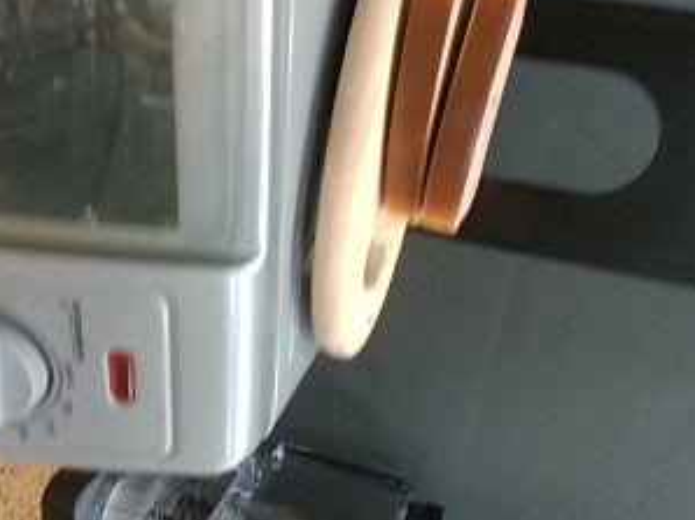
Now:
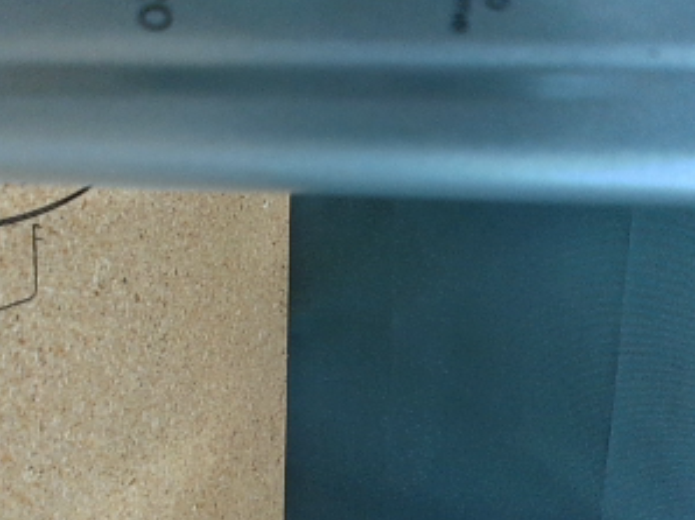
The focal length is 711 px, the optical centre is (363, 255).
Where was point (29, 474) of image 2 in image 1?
out of view
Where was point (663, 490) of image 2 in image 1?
[372, 375]
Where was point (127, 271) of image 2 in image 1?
out of view
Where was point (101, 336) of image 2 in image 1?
out of view
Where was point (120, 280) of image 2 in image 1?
out of view
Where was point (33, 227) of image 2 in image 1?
out of view
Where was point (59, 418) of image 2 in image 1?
out of view
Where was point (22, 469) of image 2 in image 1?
out of view
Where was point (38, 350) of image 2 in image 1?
out of view
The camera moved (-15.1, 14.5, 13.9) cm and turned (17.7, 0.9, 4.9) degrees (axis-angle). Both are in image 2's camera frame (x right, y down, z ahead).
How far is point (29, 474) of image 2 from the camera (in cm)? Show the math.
Match in image 1: out of view, so can't triangulate
Depth ≈ 22.0 cm
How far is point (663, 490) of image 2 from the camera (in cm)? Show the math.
Match in image 1: (372, 375)
Lens distortion: small
With the camera's turn undone = (372, 375) rotated by (-17.7, -0.9, -4.9) degrees = (383, 620)
Disparity in x = 383 - 663 = -280 px
Pixels from centre = 383 - 363 = 20 px
Depth = (focal length × move right - pixels from centre × move ahead) / disparity = (711 × (-15.1) - 20 × 13.9) / (-280) = (-10736.1 - 278) / (-280) = -11014.1 / (-280) = 39.3 cm
